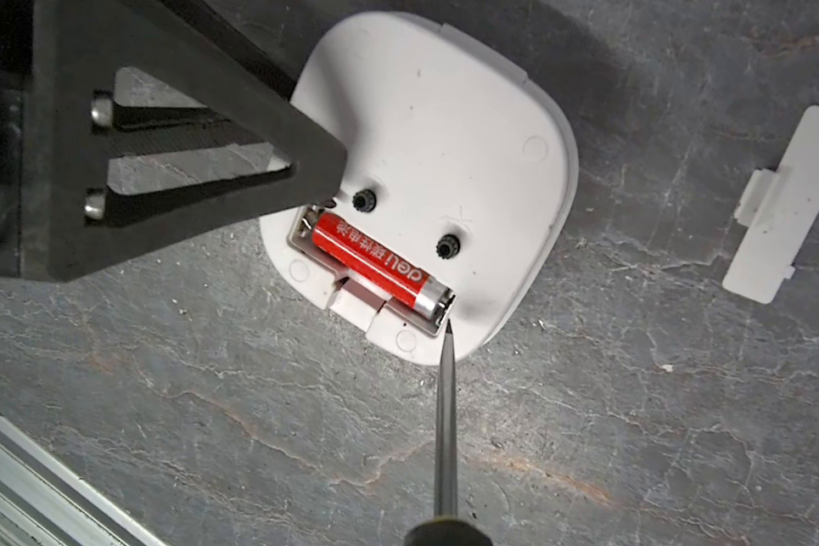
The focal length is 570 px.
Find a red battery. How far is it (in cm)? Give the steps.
Position in the image: (414, 289)
Edge pixels: (314, 224), (444, 308)
Span in the image = √((444 − 314)² + (308 − 224)²) = 155 px
True span ≈ 5.1 cm
Depth = focal length × true span ÷ span in the image = 570 × 5.1 ÷ 155 = 18.8 cm
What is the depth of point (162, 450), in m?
0.280
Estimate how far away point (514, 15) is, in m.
0.192
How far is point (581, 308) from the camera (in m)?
0.212
